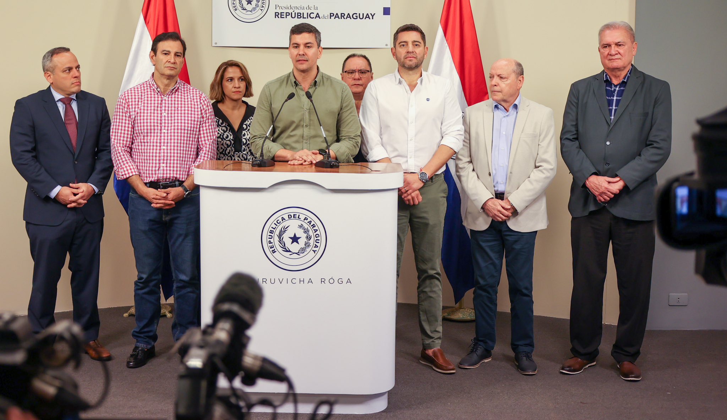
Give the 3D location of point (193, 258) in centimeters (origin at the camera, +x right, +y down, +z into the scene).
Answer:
(-89, 25, 313)

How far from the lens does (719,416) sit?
8.27 ft

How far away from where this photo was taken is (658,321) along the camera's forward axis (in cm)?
382

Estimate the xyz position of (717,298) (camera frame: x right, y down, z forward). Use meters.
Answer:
(2.24, 0.56, 3.78)

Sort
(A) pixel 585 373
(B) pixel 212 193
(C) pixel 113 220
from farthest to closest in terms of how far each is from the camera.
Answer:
1. (C) pixel 113 220
2. (A) pixel 585 373
3. (B) pixel 212 193

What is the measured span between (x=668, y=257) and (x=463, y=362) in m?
1.67

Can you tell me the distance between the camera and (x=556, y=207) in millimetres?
4109

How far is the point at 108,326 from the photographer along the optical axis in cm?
378

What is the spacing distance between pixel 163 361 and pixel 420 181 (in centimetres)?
162

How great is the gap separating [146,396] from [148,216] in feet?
2.97

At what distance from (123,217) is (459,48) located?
8.71 feet

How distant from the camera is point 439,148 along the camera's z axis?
9.82 feet

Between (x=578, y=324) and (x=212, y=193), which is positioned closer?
(x=212, y=193)

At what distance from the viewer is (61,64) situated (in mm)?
3051

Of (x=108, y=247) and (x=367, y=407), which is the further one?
(x=108, y=247)

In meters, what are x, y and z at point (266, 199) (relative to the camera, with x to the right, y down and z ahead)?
(-0.37, -0.04, 2.29)

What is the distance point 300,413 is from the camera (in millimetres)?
2436

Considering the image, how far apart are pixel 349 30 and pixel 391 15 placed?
32 cm

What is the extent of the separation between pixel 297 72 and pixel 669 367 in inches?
95.9

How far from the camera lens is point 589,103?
10.0ft

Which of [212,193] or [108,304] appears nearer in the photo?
[212,193]

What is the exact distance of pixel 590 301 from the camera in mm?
3090

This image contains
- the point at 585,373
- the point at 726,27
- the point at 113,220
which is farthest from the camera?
the point at 113,220
